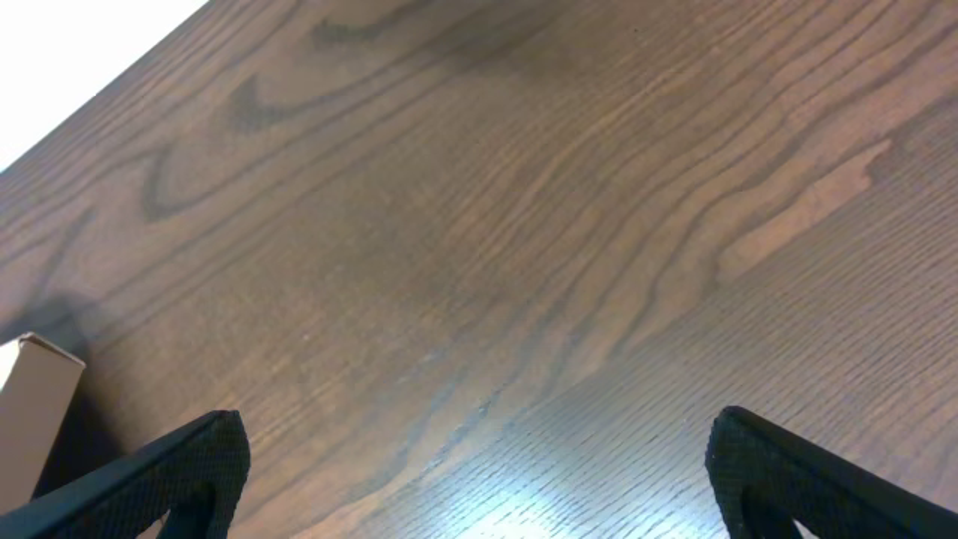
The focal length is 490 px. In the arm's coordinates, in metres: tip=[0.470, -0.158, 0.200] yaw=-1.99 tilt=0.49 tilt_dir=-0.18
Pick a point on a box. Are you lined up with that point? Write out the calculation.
Box: pixel (41, 369)
Spot straight below the gripper: (518, 340)
Offset right in the picture: about -0.298 m
Offset up in the picture: about -0.021 m
Picture right, in the arm's axes = (cos(yaw), sin(yaw)) = (cos(-1.99), sin(-1.99)) = (-0.407, -0.913)
Picture up, in the arm's axes = (-sin(yaw), cos(yaw)) = (0.913, -0.407)
Move = offset right * picture right + offset up * picture up = -0.298 * (-0.407, -0.913) + (-0.021) * (0.913, -0.407) = (0.102, 0.281) m
New position = tip + move = (0.470, -0.158) + (0.102, 0.281) = (0.572, 0.123) m
Distance to move = sqrt(0.102^2 + 0.281^2) = 0.299 m
Lined up (within 0.02 m)? 0.299 >= 0.02, so no
